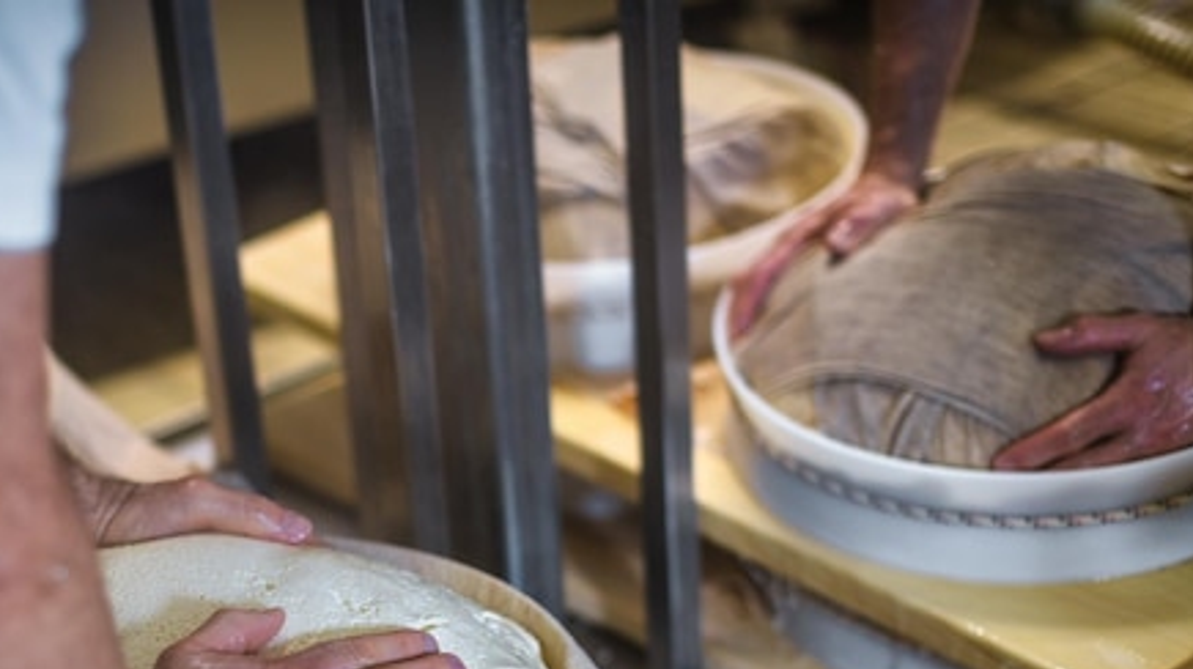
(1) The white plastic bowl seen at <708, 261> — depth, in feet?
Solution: 8.7
